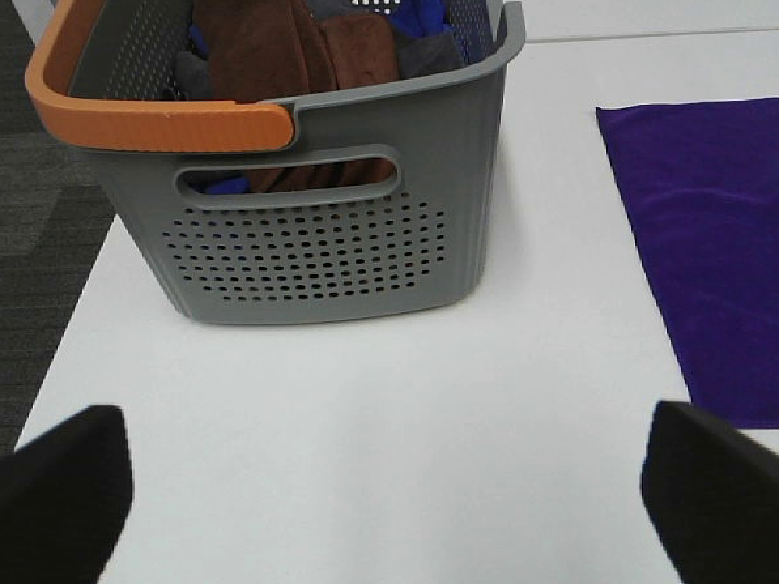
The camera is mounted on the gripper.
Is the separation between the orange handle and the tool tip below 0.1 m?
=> no
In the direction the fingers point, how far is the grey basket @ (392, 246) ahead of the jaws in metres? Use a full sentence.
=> Looking down the gripper's axis, the fingertips are behind the grey basket by 0.298 m.
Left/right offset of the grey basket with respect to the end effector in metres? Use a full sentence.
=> With respect to the gripper tips, the lateral displacement of the grey basket is 0.007 m to the right.
